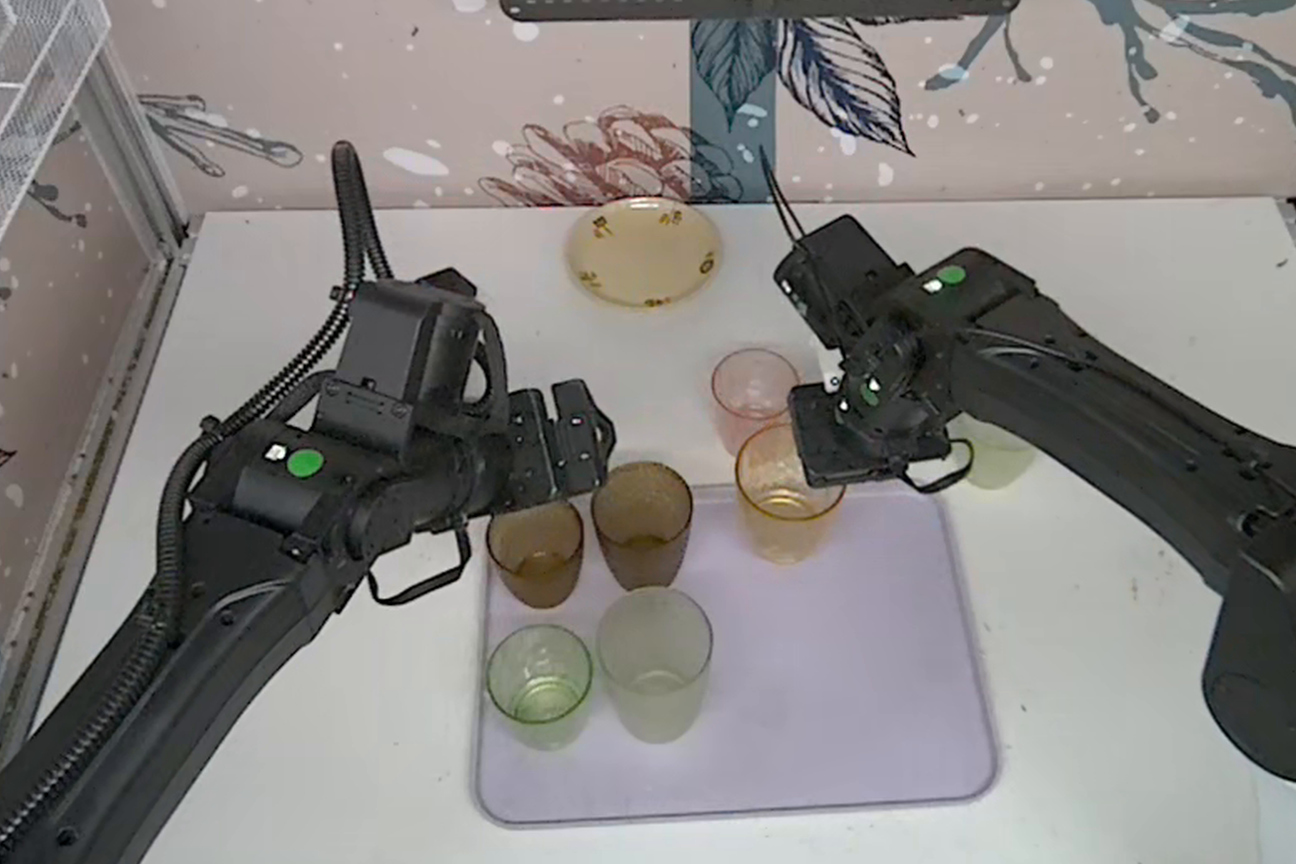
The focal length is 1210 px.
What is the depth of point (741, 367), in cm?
101.7
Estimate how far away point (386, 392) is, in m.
0.583
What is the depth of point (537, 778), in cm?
86.8
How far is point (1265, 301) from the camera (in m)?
1.168
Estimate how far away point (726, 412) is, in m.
0.986
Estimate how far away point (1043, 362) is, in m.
0.607
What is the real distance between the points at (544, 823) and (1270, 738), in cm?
50.1
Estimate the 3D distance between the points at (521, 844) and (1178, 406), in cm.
54.8
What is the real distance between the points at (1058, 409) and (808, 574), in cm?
41.2
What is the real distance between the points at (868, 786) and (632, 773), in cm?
16.8
